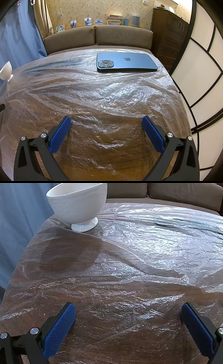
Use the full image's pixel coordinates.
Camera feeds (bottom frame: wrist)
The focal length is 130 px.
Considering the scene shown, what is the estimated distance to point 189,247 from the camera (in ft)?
0.437

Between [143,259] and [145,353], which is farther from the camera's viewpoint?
[143,259]

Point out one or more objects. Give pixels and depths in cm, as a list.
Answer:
- white footed ceramic bowl [79,201]: 11.7 cm

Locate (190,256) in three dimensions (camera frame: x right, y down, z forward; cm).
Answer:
(9.1, -2.0, 12.6)

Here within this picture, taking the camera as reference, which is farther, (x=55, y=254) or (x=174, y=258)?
(x=55, y=254)

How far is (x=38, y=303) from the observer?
4.49 inches

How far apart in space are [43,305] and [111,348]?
7.6 cm

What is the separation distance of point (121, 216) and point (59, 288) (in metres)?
0.134

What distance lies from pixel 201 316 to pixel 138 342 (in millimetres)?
52

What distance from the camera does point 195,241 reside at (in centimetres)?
13.8

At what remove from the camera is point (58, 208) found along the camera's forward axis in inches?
4.81

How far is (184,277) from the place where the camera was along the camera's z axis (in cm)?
11.2

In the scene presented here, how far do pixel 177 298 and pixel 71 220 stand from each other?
148 mm

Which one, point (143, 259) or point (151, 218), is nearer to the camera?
point (143, 259)

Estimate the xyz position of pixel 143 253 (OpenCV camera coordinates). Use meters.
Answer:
(0.035, -0.022, 0.135)

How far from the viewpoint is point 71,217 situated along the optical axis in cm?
13.7

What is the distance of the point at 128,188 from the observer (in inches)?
39.74

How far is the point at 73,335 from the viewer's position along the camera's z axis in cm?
9.5
